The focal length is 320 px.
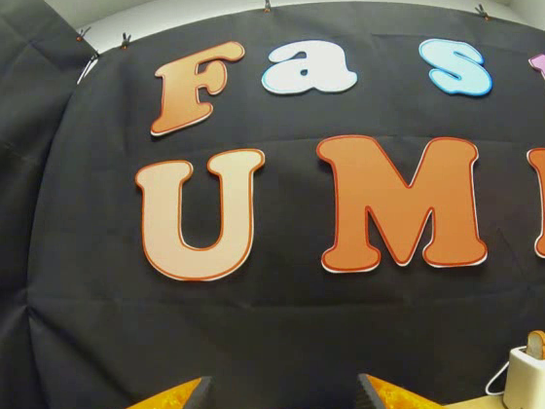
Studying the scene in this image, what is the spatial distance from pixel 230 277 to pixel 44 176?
0.638 metres

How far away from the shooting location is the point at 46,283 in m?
0.622

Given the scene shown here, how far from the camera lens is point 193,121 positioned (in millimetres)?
772

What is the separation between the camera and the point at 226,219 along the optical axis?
0.671 metres

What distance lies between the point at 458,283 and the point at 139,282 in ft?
2.317

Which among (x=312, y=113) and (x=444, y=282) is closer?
(x=444, y=282)

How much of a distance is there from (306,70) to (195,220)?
522 millimetres

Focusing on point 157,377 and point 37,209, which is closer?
point 157,377

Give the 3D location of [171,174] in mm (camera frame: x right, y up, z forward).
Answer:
(-244, 87, 730)

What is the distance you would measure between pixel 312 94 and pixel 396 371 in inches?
29.33

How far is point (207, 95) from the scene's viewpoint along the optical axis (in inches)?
31.45

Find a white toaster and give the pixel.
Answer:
[543,372]

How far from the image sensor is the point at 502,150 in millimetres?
598

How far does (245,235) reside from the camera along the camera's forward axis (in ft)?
2.141

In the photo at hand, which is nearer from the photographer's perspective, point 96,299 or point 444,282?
point 444,282

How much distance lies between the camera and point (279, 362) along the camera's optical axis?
578 mm

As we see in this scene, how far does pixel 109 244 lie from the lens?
688 millimetres

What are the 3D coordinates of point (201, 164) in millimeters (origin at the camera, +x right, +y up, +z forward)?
(-167, 112, 727)
